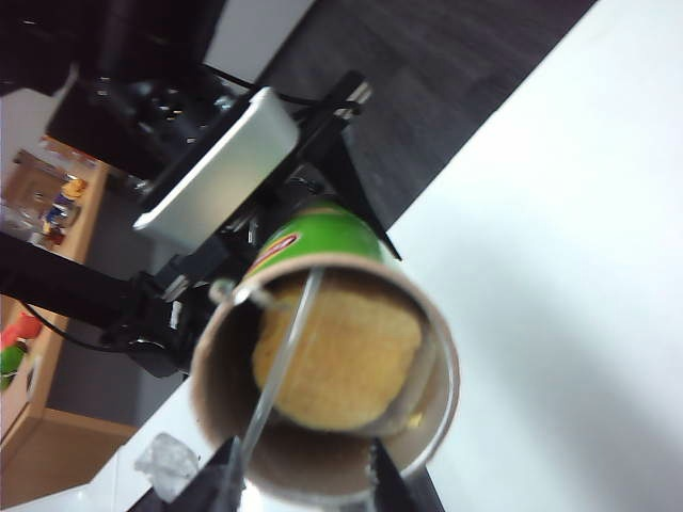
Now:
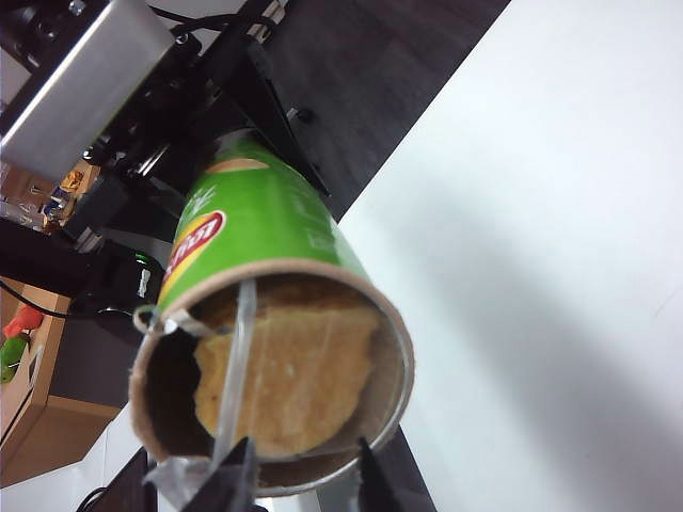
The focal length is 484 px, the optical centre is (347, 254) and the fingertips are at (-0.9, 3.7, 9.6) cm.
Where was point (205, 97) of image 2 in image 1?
[295, 167]
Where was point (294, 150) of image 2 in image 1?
[364, 207]
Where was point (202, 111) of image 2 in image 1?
[290, 178]
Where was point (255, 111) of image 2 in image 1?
[337, 179]
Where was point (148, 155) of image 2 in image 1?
[241, 214]
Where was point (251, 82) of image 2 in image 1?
[338, 157]
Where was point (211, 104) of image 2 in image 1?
[297, 171]
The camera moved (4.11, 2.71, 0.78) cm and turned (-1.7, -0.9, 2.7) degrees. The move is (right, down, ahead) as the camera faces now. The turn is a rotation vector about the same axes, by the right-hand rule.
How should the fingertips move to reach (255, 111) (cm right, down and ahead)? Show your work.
Same point in image 1: (337, 179)
Lens distortion: small
Without the rotation = (337, 179) rotated by (1.7, 0.9, -2.7) degrees = (341, 165)
Parallax in x = 341 − 255 = 86 px
Pixels from centre = 341 − 347 = -6 px
Depth = (focal length × move right − pixels from centre × move ahead) / parallax = (484 × 4.11 − (-6) × 0.78) / 86 = (1989.24 − (-4.68)) / 86 = 1993.92 / 86 = 23.2 cm
Right of the camera = (x − centre x) × depth / focal length = (255 − 347) × 23.2 / 484 = -4.4 cm
Down from the camera = (y − centre y) × depth / focal length = (111 − 254) × 23.2 / 484 = -6.9 cm
From the fingertips = (right, down, depth) − fingertips = (-4.4, -6.9, 23.2) − (-0.9, 3.7, 9.6) = (-3.5, -10.6, 13.6) cm
Would closing now pinch that exact spot? no
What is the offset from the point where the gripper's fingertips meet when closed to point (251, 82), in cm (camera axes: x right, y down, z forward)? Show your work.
Same point in image 1: (338, 157)
Lens distortion: small
Without the rotation = (338, 157) rotated by (1.7, 0.9, -2.7) degrees = (341, 142)
Parallax in x = 341 − 251 = 90 px
Pixels from centre = 341 − 347 = -6 px
Depth = (focal length × move right − pixels from centre × move ahead) / parallax = (484 × 4.11 − (-6) × 0.78) / 90 = (1989.24 − (-4.68)) / 90 = 1993.92 / 90 = 22.2 cm
Right of the camera = (x − centre x) × depth / focal length = (251 − 347) × 22.2 / 484 = -4.4 cm
Down from the camera = (y − centre y) × depth / focal length = (82 − 254) × 22.2 / 484 = -7.9 cm
From the fingertips = (right, down, depth) − fingertips = (-4.4, -7.9, 22.2) − (-0.9, 3.7, 9.6) = (-3.5, -11.6, 12.6) cm
Would closing now pinch that exact spot? no
